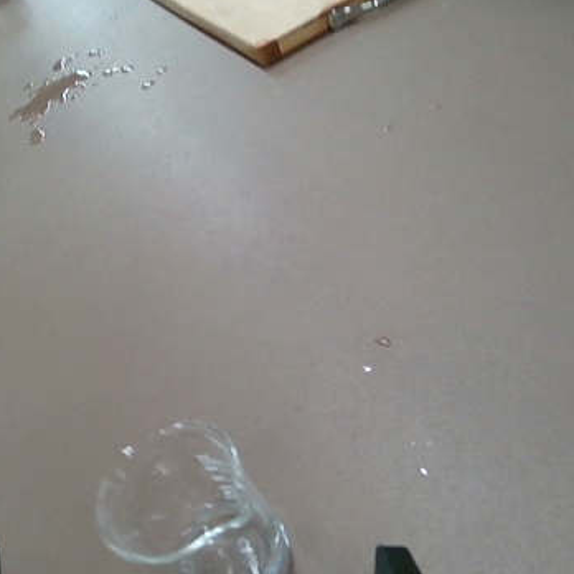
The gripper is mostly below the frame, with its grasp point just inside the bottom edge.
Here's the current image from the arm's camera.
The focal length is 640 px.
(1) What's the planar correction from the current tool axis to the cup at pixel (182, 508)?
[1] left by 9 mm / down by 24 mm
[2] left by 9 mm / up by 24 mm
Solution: 1
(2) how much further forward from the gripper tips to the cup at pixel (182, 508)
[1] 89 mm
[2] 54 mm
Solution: 1
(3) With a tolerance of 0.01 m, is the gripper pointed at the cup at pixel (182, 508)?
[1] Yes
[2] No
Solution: 2
